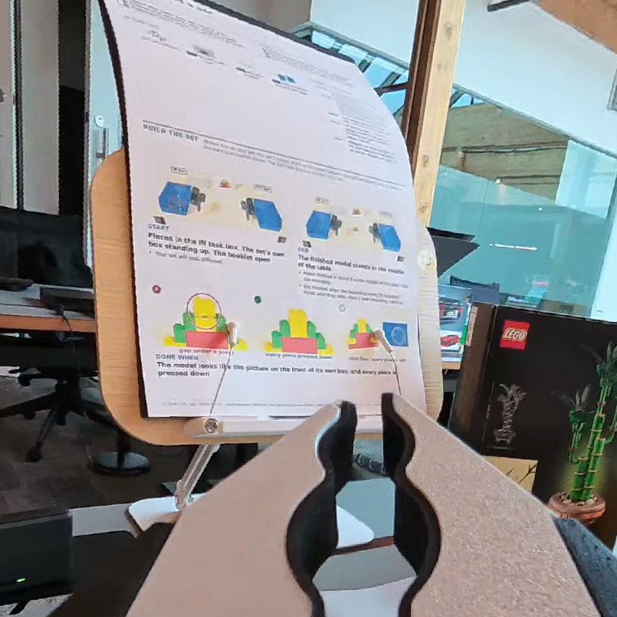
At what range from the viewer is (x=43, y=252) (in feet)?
9.538

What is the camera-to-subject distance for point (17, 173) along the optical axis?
407.6 centimetres

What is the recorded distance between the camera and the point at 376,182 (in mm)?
653

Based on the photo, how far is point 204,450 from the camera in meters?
0.562

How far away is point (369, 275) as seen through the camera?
62.4 cm

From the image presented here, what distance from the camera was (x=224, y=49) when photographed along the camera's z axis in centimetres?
64.4

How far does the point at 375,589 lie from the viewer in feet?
1.682
